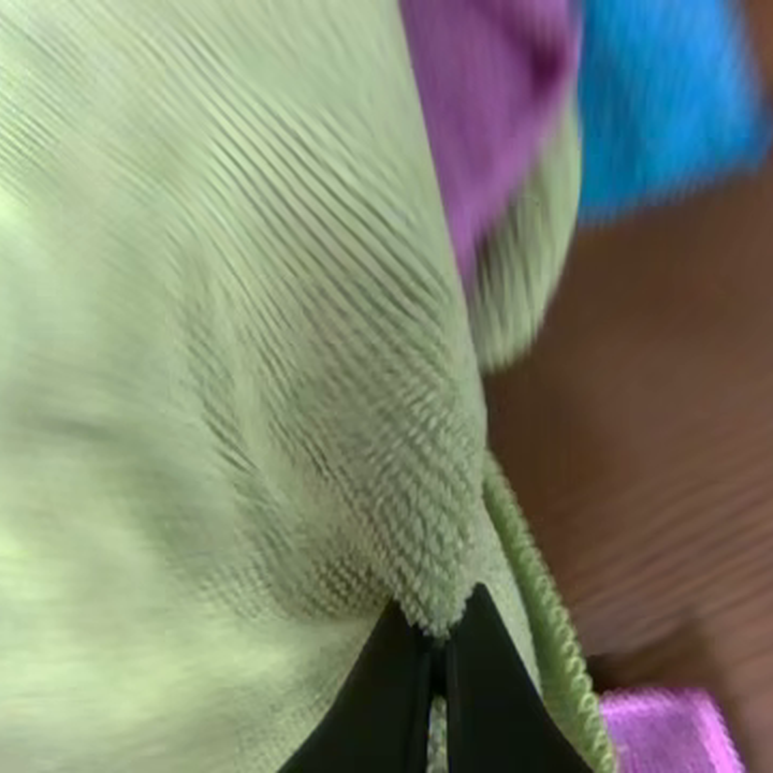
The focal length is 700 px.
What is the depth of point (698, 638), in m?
0.170
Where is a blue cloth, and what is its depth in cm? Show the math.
Pixel: (671, 106)
Opposite edges: (581, 110), (763, 107)
Size in pixels = √((763 − 581)² + (110 − 107)²) = 182 px
Actual size ≈ 4.8 cm
Depth = focal length × actual size / size in pixels = 700 × 4.8 / 182 = 18.5 cm
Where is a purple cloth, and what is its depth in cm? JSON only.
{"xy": [494, 46], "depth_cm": 16.8}
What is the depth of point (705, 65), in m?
0.178
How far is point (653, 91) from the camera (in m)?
0.177
